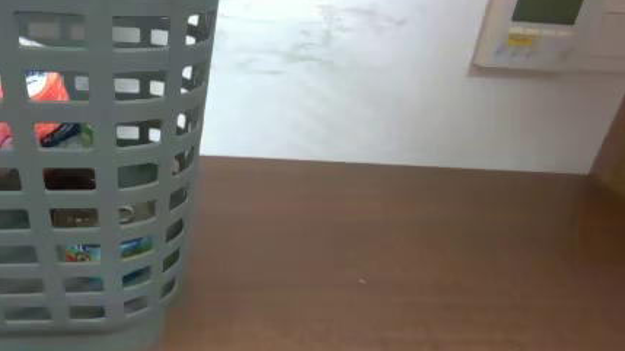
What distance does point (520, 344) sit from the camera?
1.234 ft

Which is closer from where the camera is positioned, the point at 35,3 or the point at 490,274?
the point at 35,3

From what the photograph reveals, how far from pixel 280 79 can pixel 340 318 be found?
1.064ft

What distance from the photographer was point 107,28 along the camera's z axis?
0.185 m

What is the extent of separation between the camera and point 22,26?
0.590 ft

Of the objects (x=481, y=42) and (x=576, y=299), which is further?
(x=481, y=42)

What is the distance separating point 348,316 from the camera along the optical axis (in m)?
0.371

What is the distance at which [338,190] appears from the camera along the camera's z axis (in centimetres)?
57.4

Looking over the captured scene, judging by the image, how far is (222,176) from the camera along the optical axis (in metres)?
0.562

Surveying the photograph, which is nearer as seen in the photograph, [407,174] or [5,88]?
[5,88]

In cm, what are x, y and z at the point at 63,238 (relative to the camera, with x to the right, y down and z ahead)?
(-13.1, 3.3, 23.1)

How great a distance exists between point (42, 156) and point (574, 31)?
62.5 centimetres

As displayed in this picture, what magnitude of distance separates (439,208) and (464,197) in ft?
0.186

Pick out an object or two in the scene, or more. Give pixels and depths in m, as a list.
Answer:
- white wall panel [369, 70]: 0.604 m

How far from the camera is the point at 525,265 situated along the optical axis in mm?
483

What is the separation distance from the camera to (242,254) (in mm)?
424

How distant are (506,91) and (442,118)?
0.278ft

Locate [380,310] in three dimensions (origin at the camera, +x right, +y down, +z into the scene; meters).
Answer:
(0.054, 0.109, 0.385)
